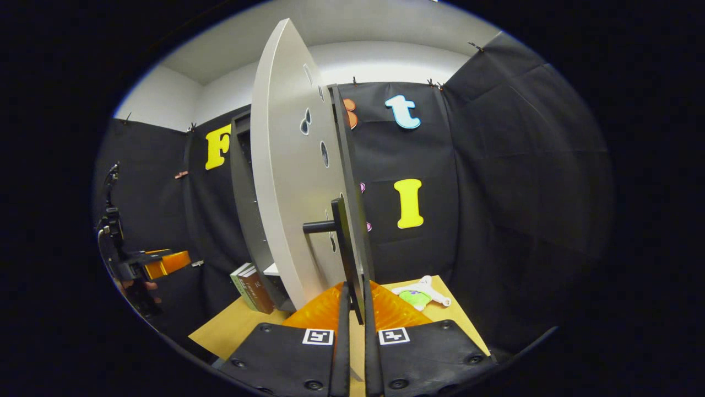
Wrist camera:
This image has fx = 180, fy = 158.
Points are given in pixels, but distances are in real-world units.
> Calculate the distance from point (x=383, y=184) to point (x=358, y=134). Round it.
approx 36 cm
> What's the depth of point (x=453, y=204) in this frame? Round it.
Around 105 cm.
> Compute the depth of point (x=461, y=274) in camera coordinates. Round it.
Around 103 cm.
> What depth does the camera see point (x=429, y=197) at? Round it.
104 cm from the camera.
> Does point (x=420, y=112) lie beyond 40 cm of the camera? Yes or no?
yes
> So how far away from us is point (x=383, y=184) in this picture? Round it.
Looks like 101 cm.
